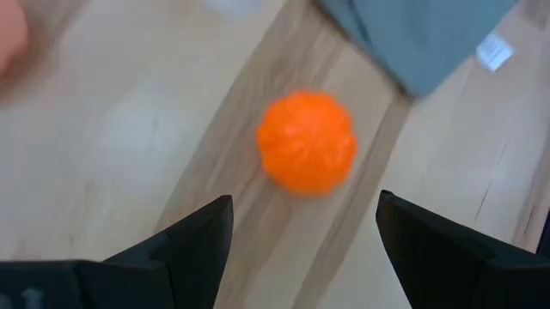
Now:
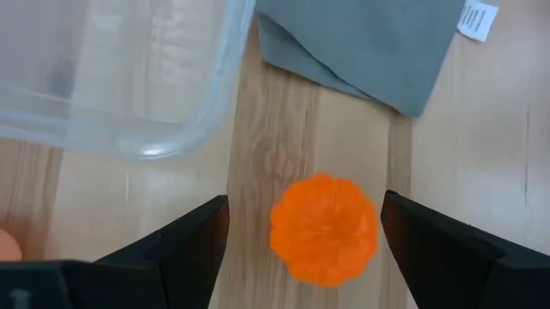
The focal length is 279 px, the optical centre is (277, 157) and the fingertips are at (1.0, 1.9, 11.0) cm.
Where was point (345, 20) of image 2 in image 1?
out of view
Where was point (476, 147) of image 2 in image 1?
[455, 149]
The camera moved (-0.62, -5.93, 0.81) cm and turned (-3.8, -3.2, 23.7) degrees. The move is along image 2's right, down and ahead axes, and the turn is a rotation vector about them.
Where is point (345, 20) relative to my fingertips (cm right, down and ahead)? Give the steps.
Match in image 1: out of view, so can't triangulate
Estimated depth ≈ 15.4 cm
Right of the camera = (x − centre x) × depth ÷ focal length = (345 − 277) × 15.4 ÷ 279 = 3.8 cm
Down from the camera = (y − centre y) × depth ÷ focal length = (20 − 157) × 15.4 ÷ 279 = -7.6 cm
From the fingertips = (right, down, depth) − fingertips = (3.8, -7.6, 15.4) − (1.0, 1.9, 11.0) = (2.8, -9.5, 4.4) cm
Is that point where the fingertips would close? no
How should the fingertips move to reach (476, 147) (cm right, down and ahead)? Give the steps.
Match in image 1: (455, 149)
Lens distortion: small
With the camera's turn undone = (455, 149) rotated by (3.8, 3.2, -23.7) degrees = (457, 52)
Disparity in y = 52 − 147 = -95 px
Pixels from centre = 52 − 157 = -105 px
Depth = (focal length × move down − pixels from centre × move ahead) ÷ disparity = (279 × (-5.93) − (-105) × 0.81) ÷ (-95) = (-1654.47 − (-85.05)) ÷ (-95) = -1569.42 ÷ (-95) = 16.5 cm
Right of the camera = (x − centre x) × depth ÷ focal length = (476 − 277) × 16.5 ÷ 279 = 11.8 cm
Down from the camera = (y − centre y) × depth ÷ focal length = (147 − 157) × 16.5 ÷ 279 = -0.6 cm
From the fingertips = (right, down, depth) − fingertips = (11.8, -0.6, 16.5) − (1.0, 1.9, 11.0) = (10.8, -2.5, 5.5) cm
Is that point where the fingertips would close? no
